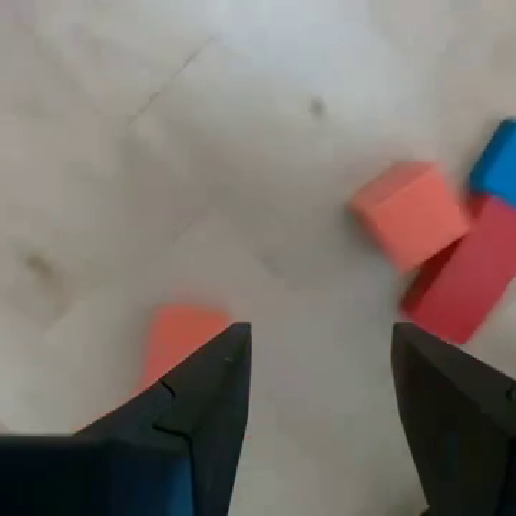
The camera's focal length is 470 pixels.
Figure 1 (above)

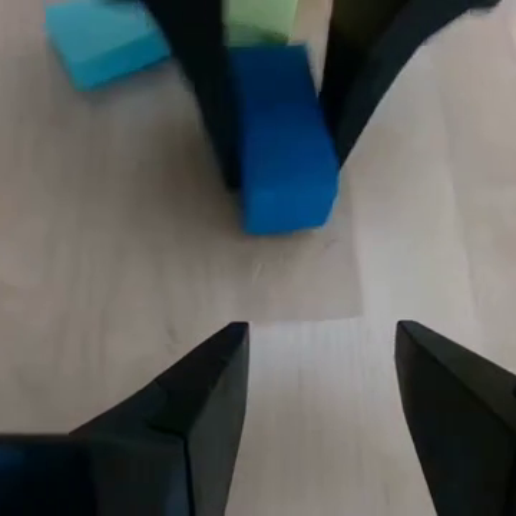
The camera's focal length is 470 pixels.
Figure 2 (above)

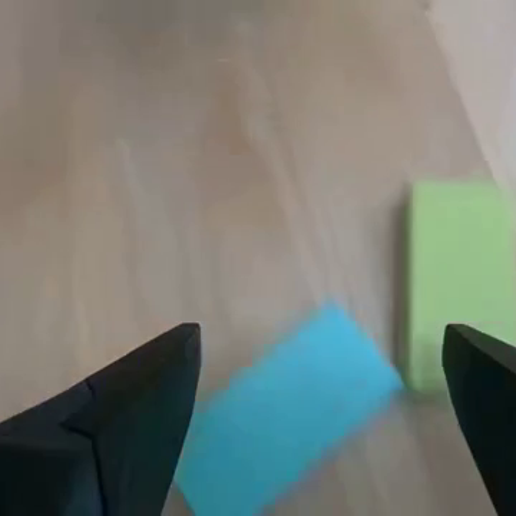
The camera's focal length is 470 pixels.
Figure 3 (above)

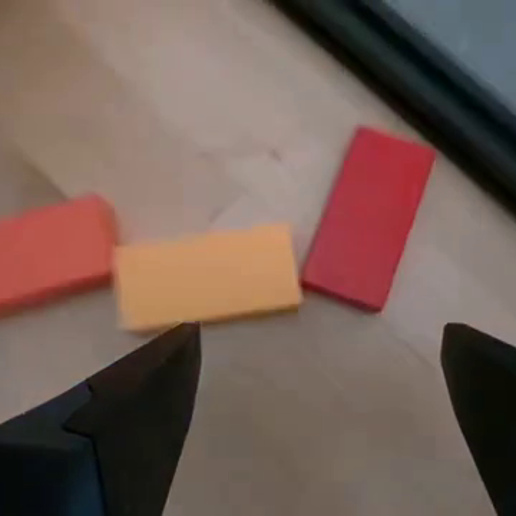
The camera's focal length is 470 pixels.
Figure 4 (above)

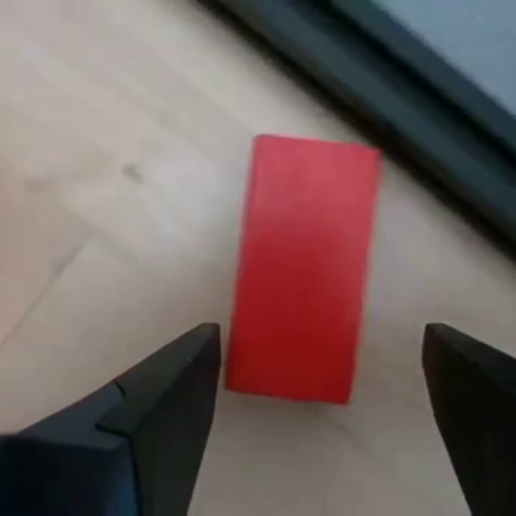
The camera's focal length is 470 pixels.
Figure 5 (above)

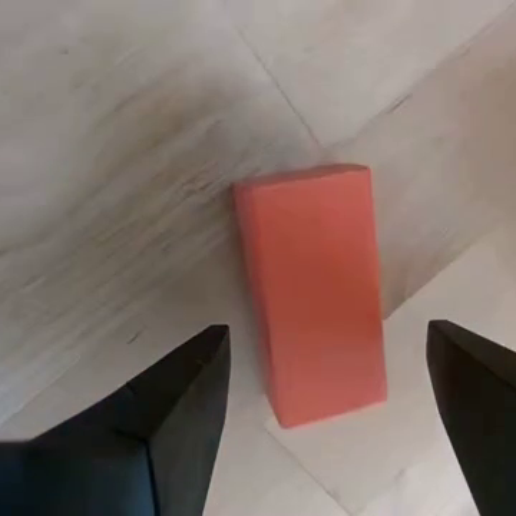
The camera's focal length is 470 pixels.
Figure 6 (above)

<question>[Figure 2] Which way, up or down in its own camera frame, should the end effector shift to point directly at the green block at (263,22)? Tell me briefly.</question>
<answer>Up, as the camera sees it.</answer>
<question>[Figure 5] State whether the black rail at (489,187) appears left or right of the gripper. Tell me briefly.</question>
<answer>From what I can see, right.</answer>
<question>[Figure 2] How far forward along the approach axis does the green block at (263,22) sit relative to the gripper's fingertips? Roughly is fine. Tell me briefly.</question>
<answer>Looks like 4 inches.</answer>
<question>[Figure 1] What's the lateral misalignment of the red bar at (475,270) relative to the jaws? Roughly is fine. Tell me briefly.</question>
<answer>It's 3 inches to the right.</answer>
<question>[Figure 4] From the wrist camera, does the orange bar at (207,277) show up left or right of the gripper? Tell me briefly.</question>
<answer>I'm going with left.</answer>
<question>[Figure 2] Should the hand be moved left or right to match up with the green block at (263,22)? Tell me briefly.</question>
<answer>Left, that's it.</answer>
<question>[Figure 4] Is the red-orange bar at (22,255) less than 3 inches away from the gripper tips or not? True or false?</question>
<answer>False.</answer>
